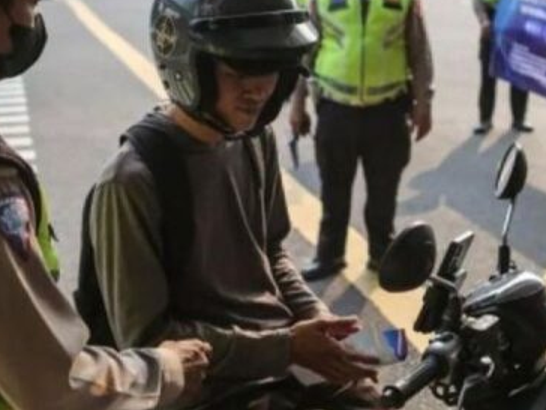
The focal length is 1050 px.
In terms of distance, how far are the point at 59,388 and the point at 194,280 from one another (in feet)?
1.90

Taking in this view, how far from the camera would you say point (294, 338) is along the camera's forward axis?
2.02 metres

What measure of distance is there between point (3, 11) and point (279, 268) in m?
1.05

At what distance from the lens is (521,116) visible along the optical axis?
353 inches

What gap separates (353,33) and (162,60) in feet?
10.7

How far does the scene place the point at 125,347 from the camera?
79.8 inches

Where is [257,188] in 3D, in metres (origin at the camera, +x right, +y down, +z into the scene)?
(-0.03, -0.04, 2.26)

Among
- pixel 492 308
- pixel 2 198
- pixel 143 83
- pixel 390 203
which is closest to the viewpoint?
pixel 2 198

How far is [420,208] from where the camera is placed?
6.67m

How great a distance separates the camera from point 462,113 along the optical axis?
32.2ft

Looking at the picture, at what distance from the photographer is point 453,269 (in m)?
1.97

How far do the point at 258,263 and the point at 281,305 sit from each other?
0.35ft

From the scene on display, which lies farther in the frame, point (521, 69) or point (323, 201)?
point (521, 69)

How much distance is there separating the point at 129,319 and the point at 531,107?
8.67 m

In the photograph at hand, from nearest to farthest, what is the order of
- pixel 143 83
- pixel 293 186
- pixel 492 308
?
1. pixel 492 308
2. pixel 293 186
3. pixel 143 83

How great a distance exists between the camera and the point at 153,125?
2108mm

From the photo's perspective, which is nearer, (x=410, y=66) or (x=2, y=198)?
(x=2, y=198)

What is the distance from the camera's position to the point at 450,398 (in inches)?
73.1

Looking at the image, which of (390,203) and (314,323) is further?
(390,203)

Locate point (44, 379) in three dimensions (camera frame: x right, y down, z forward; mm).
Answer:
(-329, 250, 1513)

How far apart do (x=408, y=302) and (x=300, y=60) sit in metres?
3.08

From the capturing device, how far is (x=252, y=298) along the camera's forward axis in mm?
2182

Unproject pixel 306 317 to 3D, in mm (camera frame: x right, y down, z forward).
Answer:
(77, 255, 2389)
